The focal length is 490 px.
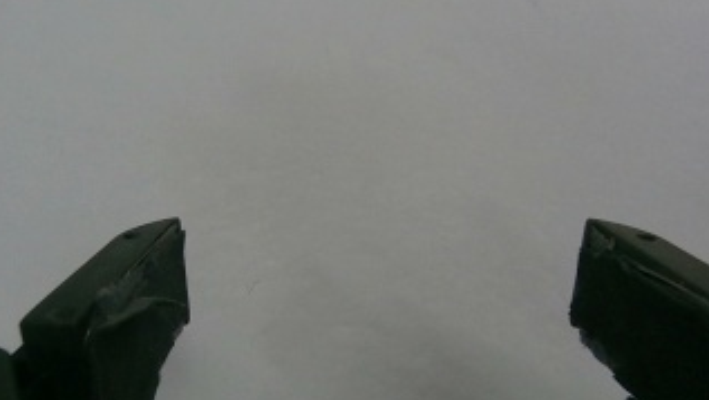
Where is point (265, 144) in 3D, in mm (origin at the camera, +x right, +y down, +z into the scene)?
(-29, -18, 157)

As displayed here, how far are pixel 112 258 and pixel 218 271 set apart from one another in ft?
0.184

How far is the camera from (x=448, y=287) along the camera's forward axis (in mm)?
140

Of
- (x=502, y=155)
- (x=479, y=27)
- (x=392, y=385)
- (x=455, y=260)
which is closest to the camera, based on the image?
(x=392, y=385)

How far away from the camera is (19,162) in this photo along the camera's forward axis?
141mm

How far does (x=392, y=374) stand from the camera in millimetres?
125

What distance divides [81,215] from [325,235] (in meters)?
0.070

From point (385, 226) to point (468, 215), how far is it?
27 millimetres

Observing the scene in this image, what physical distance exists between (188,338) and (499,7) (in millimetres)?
179

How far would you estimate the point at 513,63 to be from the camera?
0.193 meters

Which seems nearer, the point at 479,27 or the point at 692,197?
the point at 692,197

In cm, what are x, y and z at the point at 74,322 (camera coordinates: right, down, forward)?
(-3.6, 1.6, 6.0)

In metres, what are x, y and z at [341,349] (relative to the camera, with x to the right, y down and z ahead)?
(-0.004, 0.039, 0.127)

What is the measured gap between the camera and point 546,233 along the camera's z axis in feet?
0.509

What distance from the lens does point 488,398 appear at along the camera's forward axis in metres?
0.126

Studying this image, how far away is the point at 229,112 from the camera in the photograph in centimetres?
16.1

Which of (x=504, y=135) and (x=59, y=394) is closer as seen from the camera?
(x=59, y=394)

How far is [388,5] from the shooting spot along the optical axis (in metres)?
0.200

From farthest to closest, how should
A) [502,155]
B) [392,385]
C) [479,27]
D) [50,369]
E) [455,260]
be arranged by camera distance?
[479,27] > [502,155] > [455,260] > [392,385] > [50,369]

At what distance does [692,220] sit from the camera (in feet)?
0.547

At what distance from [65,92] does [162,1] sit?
0.053 m

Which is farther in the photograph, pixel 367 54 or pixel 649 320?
pixel 367 54

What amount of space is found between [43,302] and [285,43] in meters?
0.138
